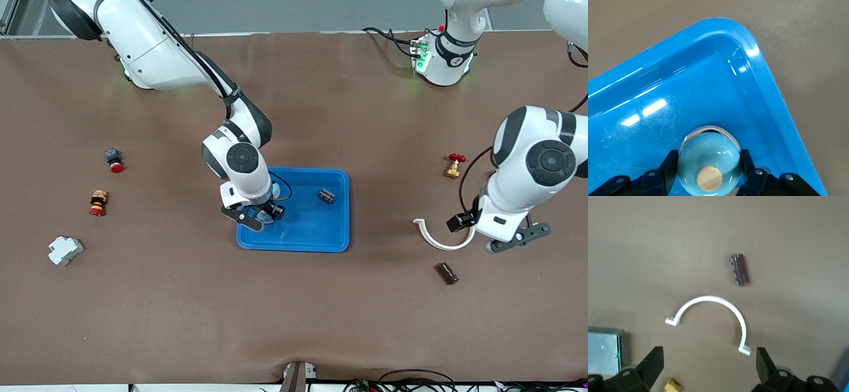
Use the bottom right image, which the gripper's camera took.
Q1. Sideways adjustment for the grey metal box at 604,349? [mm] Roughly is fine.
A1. 256 millimetres to the left.

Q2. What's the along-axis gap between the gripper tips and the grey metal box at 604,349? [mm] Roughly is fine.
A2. 190 millimetres.

